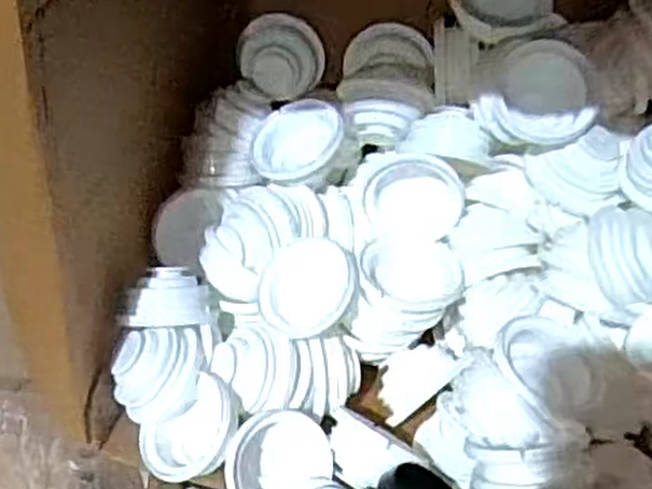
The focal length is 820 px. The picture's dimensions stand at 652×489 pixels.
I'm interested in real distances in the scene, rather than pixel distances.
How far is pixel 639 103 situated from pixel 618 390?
0.230 metres

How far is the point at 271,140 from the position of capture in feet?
2.323

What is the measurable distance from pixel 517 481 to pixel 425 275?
192mm

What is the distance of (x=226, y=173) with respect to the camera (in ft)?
2.378

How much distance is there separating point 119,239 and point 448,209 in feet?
0.874

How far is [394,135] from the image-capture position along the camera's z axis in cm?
68.5

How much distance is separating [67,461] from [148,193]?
23.3cm

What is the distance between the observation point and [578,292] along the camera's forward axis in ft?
2.049

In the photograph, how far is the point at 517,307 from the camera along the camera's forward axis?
2.084 ft

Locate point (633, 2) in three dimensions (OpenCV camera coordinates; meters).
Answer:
(0.231, -0.182, 0.634)

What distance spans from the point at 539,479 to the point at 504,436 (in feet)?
0.128

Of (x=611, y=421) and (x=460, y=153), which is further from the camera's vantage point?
(x=460, y=153)

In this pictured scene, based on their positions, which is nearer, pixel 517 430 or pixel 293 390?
pixel 517 430

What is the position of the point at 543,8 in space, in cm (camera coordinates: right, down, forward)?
(17.4, -19.0, 67.2)

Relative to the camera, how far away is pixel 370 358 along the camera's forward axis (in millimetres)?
666

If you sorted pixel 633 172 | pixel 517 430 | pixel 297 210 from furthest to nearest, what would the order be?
pixel 297 210 > pixel 633 172 > pixel 517 430

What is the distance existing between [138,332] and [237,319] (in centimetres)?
9.1

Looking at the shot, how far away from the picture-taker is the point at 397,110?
2.240 feet

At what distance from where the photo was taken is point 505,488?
1.812 feet

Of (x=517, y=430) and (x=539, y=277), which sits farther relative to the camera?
(x=539, y=277)

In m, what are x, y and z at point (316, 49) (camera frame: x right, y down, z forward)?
(-0.009, -0.175, 0.735)

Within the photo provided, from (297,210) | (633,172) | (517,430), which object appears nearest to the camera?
(517,430)

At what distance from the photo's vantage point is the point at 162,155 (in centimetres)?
72.6
